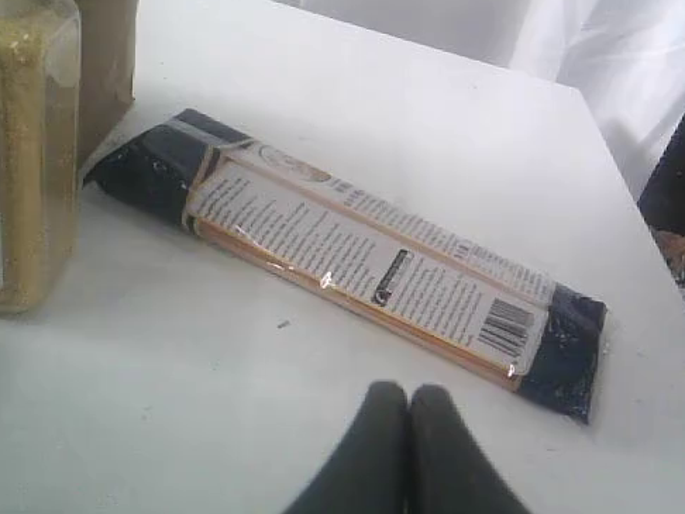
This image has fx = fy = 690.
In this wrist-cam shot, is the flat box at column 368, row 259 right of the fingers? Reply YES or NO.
NO.
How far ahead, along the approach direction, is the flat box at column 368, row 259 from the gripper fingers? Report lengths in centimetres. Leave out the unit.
24.8
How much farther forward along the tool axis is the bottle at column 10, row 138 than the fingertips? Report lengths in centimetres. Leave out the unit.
15.5
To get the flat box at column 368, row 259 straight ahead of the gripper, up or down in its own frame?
down
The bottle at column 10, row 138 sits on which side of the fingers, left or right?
left
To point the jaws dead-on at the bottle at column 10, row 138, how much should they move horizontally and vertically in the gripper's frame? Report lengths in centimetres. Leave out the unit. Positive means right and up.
-14.4, 2.1
